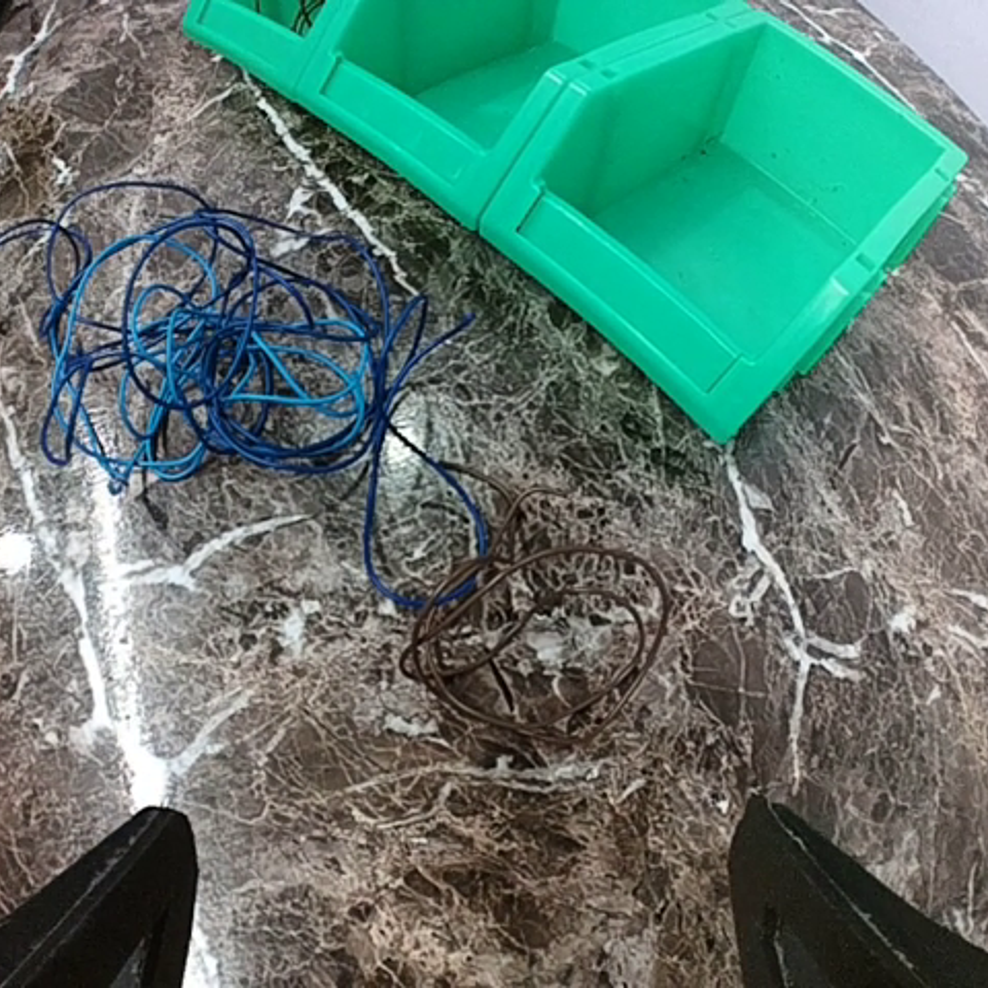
From the current fingertip position, the green three-part bin at pixel [700, 180] is reached by moving 11.4 cm right, 9.4 cm up and 27.9 cm forward.
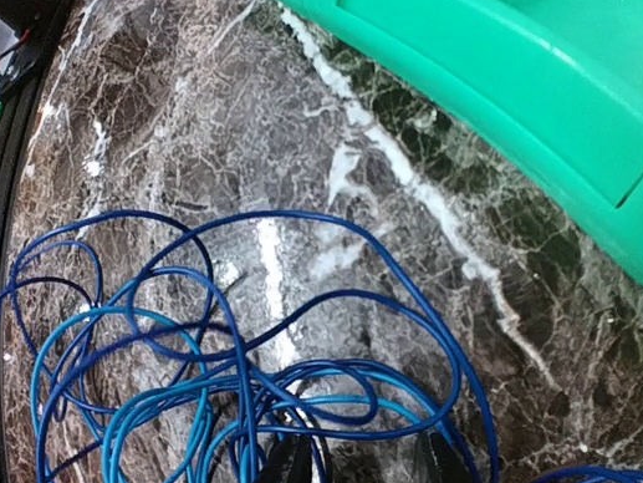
From the current fingertip position, the green three-part bin at pixel [560, 67] is reached by moving 3.7 cm right, 8.5 cm up and 1.6 cm forward.
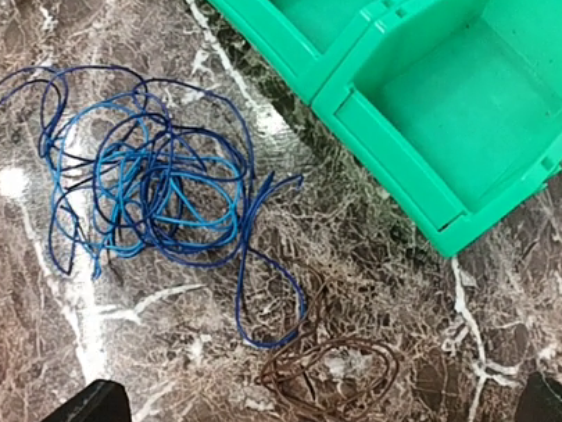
From the current fingertip position, the three-compartment green bin at pixel [462, 70] is reached by moving 10.0 cm right, 1.2 cm up and 26.5 cm forward.
